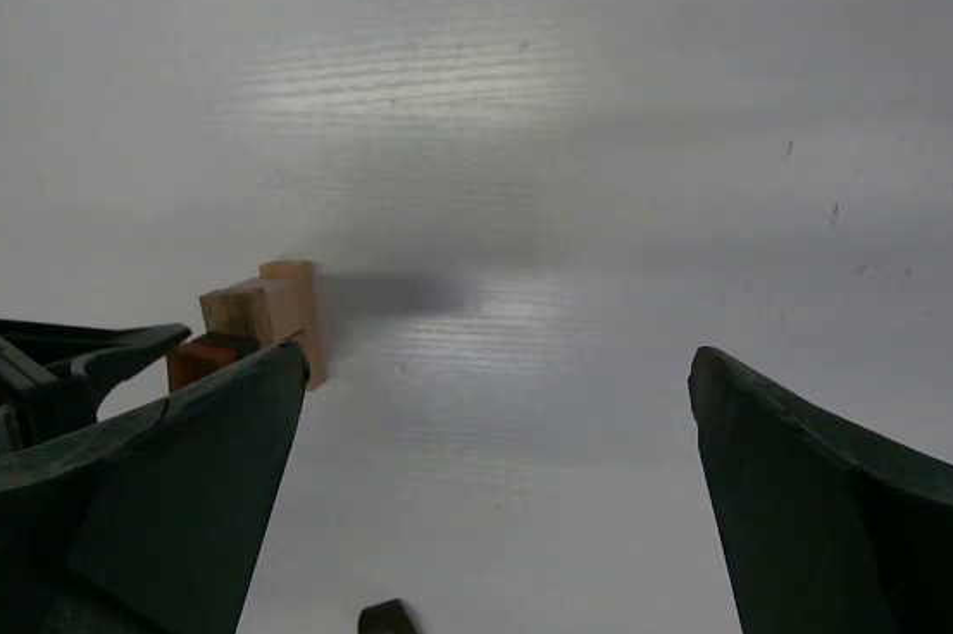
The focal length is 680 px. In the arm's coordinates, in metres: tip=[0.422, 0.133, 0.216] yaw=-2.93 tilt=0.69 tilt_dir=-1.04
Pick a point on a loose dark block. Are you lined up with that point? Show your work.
Loose dark block: pixel (390, 627)
Where the gripper would land if lowered vertically: (615, 225)
Offset right in the image ≈ -0.131 m
Offset up in the image ≈ -0.258 m
Image right, in the arm's axes = (cos(yaw), sin(yaw)) = (cos(-2.93), sin(-2.93)) = (-0.978, -0.210)
Image up, in the arm's axes = (-sin(yaw), cos(yaw)) = (0.210, -0.978)
Move = offset right × image right + offset up × image up = -0.131 × (-0.978, -0.210) + (-0.258) × (0.210, -0.978) = (0.074, 0.280) m
New position = tip + move = (0.422, 0.133) + (0.074, 0.280) = (0.496, 0.413) m
Distance to move = √(0.074² + 0.280²) = 0.290 m
Lined up (within 0.02 m)? 0.290 ≥ 0.02, so no
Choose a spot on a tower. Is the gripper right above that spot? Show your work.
Tower: pixel (264, 310)
Where the gripper would land if lowered vertically: (615, 225)
Offset right in the image ≈ -0.168 m
Offset up in the image ≈ -0.042 m
Image right, in the arm's axes = (cos(yaw), sin(yaw)) = (cos(-2.93), sin(-2.93)) = (-0.978, -0.210)
Image up, in the arm's axes = (-sin(yaw), cos(yaw)) = (0.210, -0.978)
Move = offset right × image right + offset up × image up = -0.168 × (-0.978, -0.210) + (-0.042) × (0.210, -0.978) = (0.155, 0.076) m
New position = tip + move = (0.422, 0.133) + (0.155, 0.076) = (0.577, 0.209) m
Distance to move = √(0.155² + 0.076²) = 0.173 m
Lined up (within 0.02 m)? 0.173 ≥ 0.02, so no
